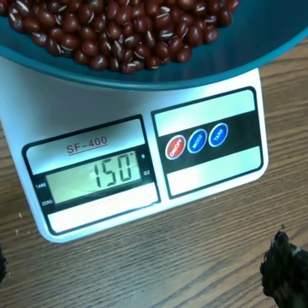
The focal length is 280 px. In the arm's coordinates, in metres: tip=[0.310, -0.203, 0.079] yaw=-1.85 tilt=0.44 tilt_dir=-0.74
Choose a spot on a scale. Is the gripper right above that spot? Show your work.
Scale: pixel (147, 167)
Going straight down, the gripper lands at: (112, 203)
Gap right in the picture ≈ 0.021 m
Gap up in the picture ≈ 0.023 m
Picture right, in the arm's axes = (cos(yaw), sin(yaw)) = (cos(-1.85), sin(-1.85)) = (-0.276, -0.961)
Picture up, in the arm's axes = (-sin(yaw), cos(yaw)) = (0.961, -0.276)
Move = gap right · picture right + gap up · picture up = 0.021 · (-0.276, -0.961) + 0.023 · (0.961, -0.276) = (0.016, -0.027) m
New position = tip + move = (0.310, -0.203) + (0.016, -0.027) = (0.326, -0.230) m
Length of the move = √(0.016² + (-0.027)²) = 0.031 m
Lined up (within 0.02 m)? 0.031 ≥ 0.02, so no
